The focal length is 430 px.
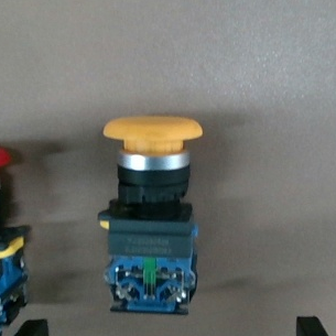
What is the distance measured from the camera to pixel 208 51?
0.606 feet

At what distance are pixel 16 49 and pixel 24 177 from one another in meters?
0.06

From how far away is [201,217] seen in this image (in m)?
0.20

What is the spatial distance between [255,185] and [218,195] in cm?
1.8

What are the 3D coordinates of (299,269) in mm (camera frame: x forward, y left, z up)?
(195, -61, -47)

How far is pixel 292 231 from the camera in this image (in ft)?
0.63

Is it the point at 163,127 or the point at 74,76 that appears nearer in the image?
the point at 163,127

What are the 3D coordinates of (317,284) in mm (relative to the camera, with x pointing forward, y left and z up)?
(195, -70, -55)

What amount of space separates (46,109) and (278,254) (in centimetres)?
12.4

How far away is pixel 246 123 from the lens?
188 mm

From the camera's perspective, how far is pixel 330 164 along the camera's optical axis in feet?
0.61

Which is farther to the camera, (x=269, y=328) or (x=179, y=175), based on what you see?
(x=269, y=328)

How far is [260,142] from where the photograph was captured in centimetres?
18.8

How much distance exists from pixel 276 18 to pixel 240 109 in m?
0.04

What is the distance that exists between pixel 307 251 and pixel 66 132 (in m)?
0.12

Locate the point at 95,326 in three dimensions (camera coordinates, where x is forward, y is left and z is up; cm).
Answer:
(20.8, 3.5, -7.7)

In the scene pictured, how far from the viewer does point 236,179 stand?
19.2 centimetres

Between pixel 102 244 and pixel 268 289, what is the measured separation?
0.264 ft

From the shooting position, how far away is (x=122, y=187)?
174 millimetres

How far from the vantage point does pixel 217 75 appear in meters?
0.19
